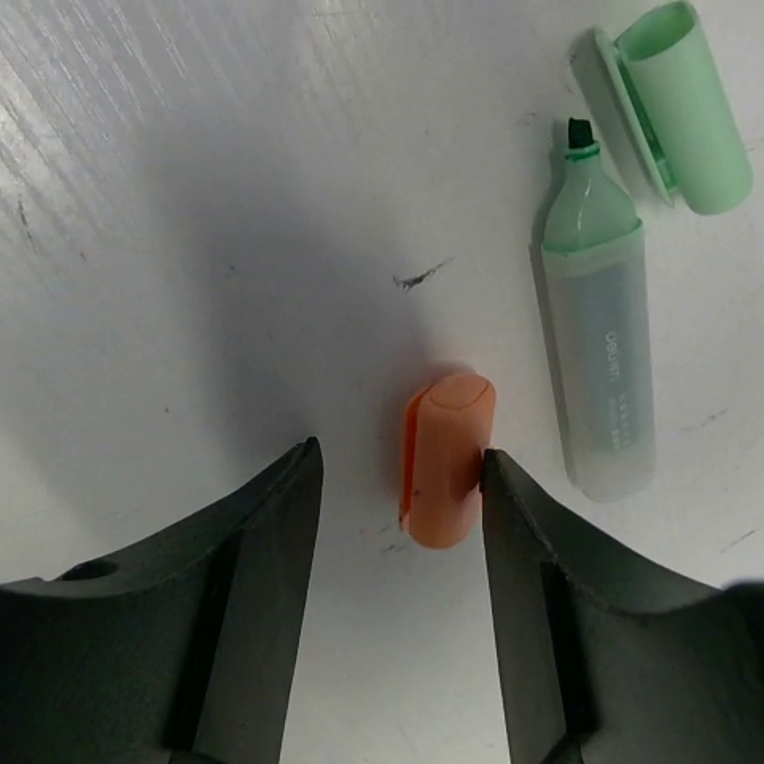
The distance from the fingertips to the orange cap at pixel <443, 459> is 1.0 cm.
